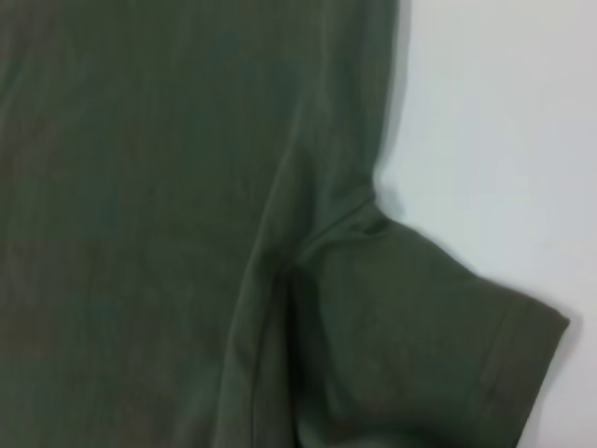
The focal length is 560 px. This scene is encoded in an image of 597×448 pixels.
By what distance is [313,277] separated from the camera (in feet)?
0.866

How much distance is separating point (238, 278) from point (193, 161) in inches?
2.88

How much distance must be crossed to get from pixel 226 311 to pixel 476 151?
5.38 inches

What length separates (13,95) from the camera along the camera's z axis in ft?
1.208

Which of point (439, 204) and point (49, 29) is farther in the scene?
point (49, 29)

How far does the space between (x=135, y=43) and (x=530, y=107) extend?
0.233 metres

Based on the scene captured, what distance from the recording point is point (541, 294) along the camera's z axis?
234mm

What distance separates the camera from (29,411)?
27.9 cm

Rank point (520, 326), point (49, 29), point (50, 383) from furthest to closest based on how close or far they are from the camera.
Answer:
point (49, 29), point (50, 383), point (520, 326)

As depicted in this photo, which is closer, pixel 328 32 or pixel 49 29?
pixel 328 32

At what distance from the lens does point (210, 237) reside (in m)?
0.285

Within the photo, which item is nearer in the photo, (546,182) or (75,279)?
(546,182)

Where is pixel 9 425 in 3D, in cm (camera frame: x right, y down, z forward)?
(-14.4, 9.8, 27.8)

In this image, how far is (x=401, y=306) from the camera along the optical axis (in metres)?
0.251

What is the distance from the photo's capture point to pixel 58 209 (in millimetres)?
321

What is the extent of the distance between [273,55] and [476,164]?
129 millimetres

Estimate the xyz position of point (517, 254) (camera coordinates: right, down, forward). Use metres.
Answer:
(0.089, 0.012, 0.238)

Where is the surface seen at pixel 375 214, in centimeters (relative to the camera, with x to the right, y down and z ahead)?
(3.3, -0.5, 26.2)

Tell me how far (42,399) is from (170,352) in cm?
7.1

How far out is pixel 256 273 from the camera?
0.264 metres

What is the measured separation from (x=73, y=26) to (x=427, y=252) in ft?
0.913

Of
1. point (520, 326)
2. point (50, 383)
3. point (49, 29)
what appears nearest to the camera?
point (520, 326)

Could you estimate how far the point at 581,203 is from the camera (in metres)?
0.235
